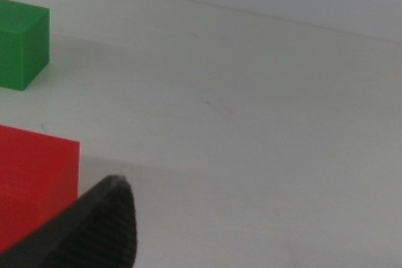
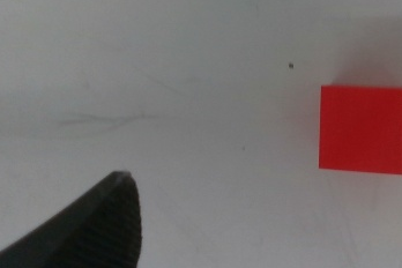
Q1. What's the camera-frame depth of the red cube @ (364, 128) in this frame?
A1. 11.8 in

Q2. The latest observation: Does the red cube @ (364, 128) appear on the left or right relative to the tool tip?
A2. right

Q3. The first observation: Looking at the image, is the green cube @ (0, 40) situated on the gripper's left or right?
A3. left

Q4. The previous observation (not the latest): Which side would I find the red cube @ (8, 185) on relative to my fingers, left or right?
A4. left

